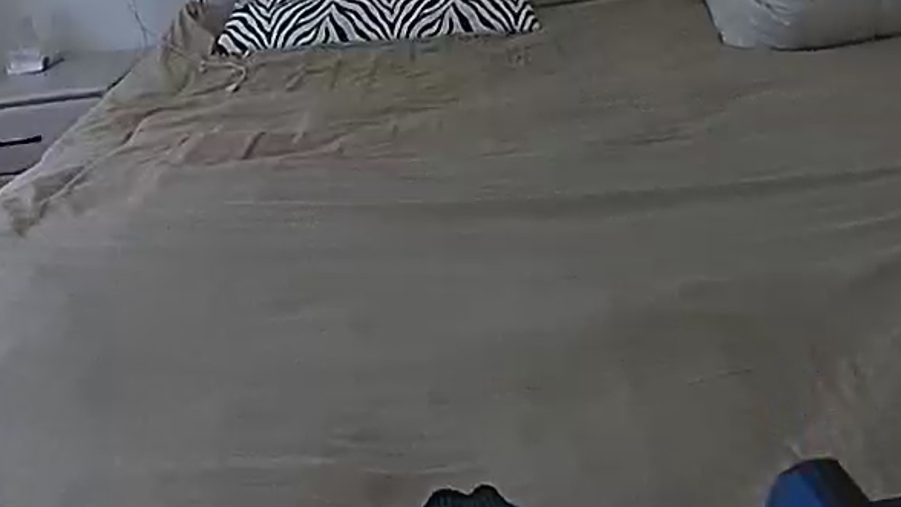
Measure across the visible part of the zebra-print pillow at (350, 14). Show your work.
Real size ~ 59.6 cm
Edges: (223, 25), (533, 0)
Size in the image = sqrt((533 - 223)**2 + (25 - 0)**2) = 311 px
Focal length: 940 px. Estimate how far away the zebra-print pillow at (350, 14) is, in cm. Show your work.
Depth = focal length * real size / size in the image = 940 * 59.6 / 311 = 180.1 cm
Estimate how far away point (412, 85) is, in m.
1.402
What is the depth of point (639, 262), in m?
0.773
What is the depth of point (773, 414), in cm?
54.7
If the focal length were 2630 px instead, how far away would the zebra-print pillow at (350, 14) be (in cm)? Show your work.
Depth = focal length * real size / size in the image = 2630 * 59.6 / 311 = 504.0 cm
